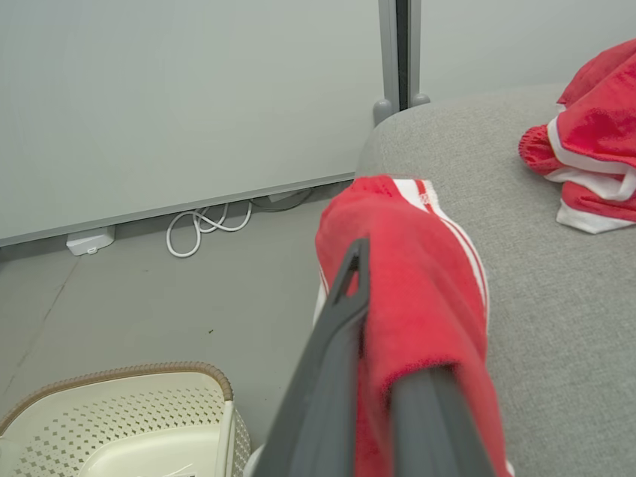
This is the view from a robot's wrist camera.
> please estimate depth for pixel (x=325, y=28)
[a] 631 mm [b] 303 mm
a
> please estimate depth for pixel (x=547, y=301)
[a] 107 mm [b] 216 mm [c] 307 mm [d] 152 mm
b
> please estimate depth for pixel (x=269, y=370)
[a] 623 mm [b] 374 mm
a
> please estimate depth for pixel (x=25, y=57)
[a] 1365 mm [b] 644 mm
b
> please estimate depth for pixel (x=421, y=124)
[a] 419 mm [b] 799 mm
a
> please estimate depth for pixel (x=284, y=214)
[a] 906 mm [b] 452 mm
a
